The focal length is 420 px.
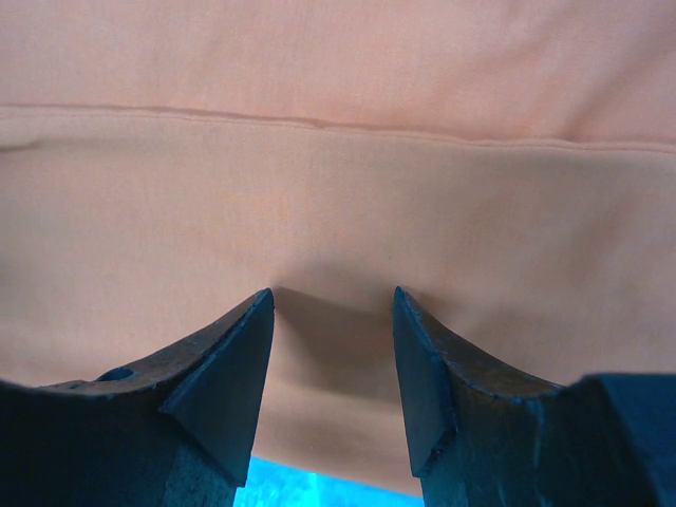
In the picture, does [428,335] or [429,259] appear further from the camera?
[429,259]

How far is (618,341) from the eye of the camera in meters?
0.143

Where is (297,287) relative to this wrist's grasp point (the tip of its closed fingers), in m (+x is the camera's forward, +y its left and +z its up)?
(0.007, 0.013, 0.005)

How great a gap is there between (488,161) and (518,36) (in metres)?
0.038

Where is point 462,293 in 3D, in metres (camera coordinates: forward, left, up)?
(0.147, -0.041, -0.015)

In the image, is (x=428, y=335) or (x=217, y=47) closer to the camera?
(x=428, y=335)

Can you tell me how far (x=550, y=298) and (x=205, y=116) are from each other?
13.6 cm

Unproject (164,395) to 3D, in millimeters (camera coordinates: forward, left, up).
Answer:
(65, 29, -23)

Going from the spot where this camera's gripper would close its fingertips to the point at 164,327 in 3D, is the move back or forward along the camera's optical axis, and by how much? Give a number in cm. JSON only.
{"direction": "forward", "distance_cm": 2.1}

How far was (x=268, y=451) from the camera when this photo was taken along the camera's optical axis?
0.177 metres

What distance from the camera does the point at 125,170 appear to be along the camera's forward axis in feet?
0.509

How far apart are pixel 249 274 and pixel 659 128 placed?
0.471 ft

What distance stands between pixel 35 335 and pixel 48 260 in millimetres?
38

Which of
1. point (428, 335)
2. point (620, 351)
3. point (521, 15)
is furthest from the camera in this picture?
point (620, 351)

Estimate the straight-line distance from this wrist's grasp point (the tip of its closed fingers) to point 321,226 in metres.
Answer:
0.028

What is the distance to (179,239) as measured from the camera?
6.26 inches

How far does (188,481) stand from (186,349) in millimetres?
28

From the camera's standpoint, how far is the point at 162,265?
0.534 feet

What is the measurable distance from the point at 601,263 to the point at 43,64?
0.208 metres

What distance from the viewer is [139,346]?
174 mm

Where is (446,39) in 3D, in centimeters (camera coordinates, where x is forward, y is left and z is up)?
(12.8, -3.1, 6.6)

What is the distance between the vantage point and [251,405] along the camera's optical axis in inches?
4.68

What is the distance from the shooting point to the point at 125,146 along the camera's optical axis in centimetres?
15.3

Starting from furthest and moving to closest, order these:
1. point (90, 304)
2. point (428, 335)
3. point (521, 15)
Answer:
point (90, 304), point (521, 15), point (428, 335)

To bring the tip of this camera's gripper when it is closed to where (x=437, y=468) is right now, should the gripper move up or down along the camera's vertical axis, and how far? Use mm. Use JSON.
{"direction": "down", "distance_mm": 24}

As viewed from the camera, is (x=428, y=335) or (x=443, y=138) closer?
(x=428, y=335)

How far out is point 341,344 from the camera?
0.159 meters
